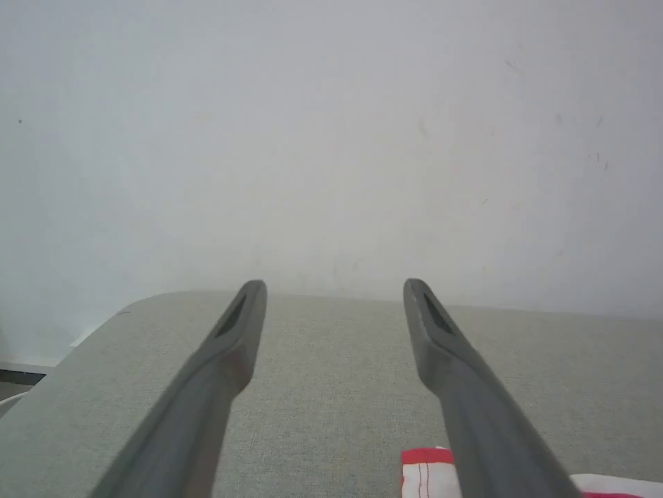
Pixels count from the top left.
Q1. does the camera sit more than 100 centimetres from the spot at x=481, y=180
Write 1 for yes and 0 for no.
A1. 0

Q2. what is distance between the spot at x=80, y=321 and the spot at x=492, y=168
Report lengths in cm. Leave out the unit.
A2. 84.2

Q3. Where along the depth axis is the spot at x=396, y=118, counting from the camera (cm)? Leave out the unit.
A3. 49.7

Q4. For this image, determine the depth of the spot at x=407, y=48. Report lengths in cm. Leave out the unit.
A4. 45.8

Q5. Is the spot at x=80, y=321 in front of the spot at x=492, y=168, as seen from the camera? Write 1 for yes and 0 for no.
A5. 0

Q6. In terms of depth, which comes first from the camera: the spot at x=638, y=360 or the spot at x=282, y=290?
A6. spot at x=638, y=360

